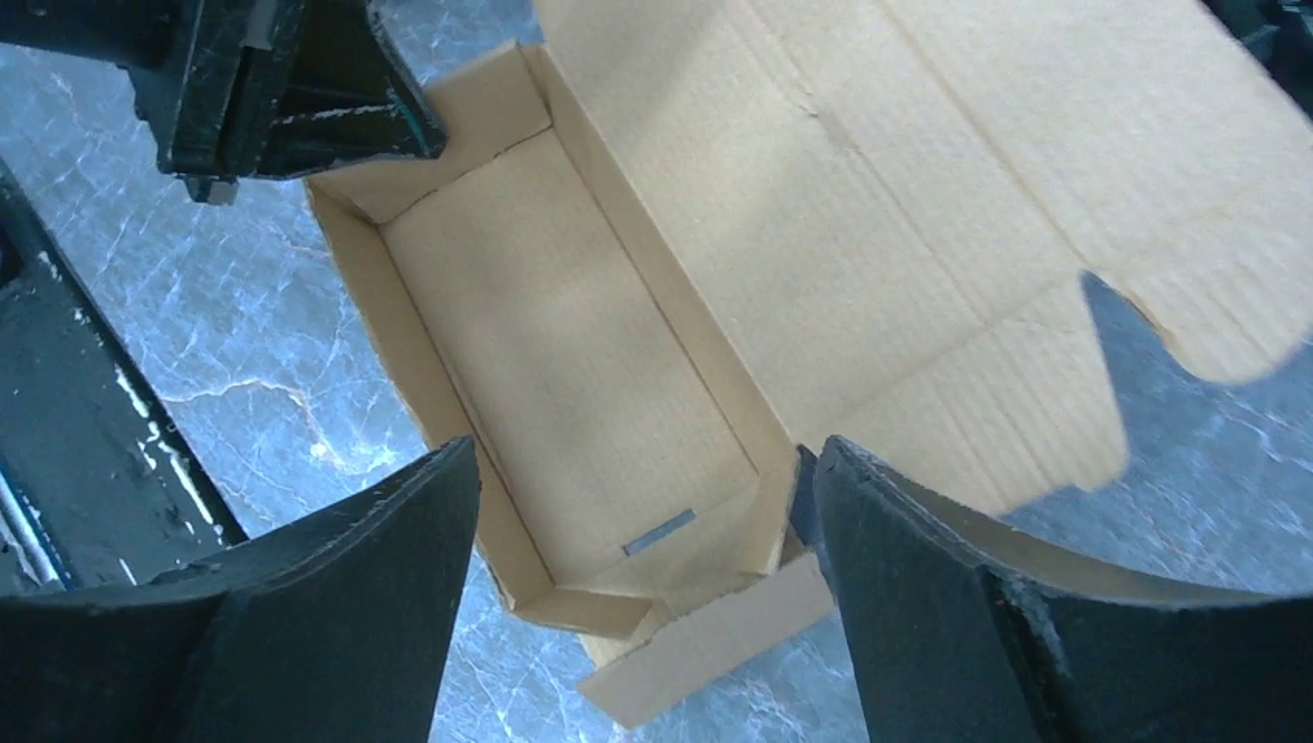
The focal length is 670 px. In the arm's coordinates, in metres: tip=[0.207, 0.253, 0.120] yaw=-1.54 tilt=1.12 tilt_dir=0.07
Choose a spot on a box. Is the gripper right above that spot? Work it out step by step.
Box: pixel (759, 220)
Where the gripper would land: (670, 482)
Offset right in the image ≈ 0.031 m
Offset up in the image ≈ 0.076 m
Image right, in the arm's axes = (cos(yaw), sin(yaw)) = (cos(-1.54), sin(-1.54)) = (0.031, -1.000)
Image up, in the arm's axes = (-sin(yaw), cos(yaw)) = (1.000, 0.031)
Move = offset right · image right + offset up · image up = 0.031 · (0.031, -1.000) + 0.076 · (1.000, 0.031) = (0.077, -0.029) m
New position = tip + move = (0.207, 0.253) + (0.077, -0.029) = (0.284, 0.224) m
Distance to move = √(0.077² + (-0.029)²) = 0.082 m
Lined up (within 0.02 m)? 0.082 ≥ 0.02, so no
